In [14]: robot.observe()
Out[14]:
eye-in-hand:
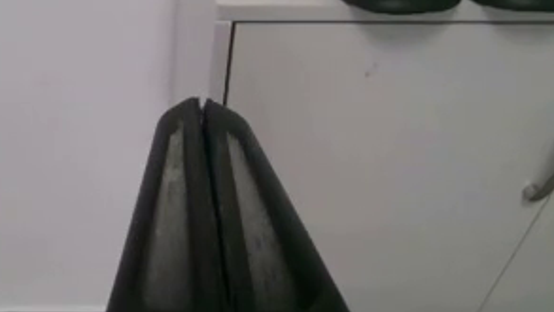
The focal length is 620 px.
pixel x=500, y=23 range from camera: 35.0 cm
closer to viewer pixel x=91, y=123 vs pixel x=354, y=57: pixel x=354, y=57
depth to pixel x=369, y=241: 45.8 cm
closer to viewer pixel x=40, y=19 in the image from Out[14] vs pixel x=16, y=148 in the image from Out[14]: pixel x=40, y=19 in the image from Out[14]
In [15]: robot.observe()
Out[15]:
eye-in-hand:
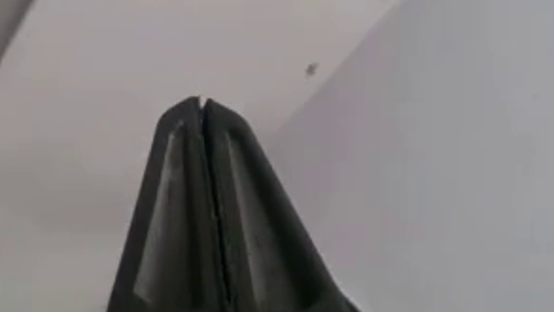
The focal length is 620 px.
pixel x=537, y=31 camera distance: 67.7 cm
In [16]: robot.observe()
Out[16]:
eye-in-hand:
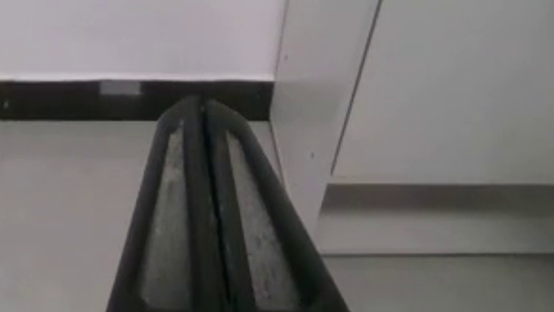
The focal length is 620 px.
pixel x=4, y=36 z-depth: 73.5 cm
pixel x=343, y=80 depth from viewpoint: 58.7 cm
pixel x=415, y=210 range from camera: 79.6 cm
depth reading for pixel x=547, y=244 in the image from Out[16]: 82.1 cm
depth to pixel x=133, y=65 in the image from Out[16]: 80.1 cm
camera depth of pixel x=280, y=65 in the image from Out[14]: 33.4 cm
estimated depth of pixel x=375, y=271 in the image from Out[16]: 75.9 cm
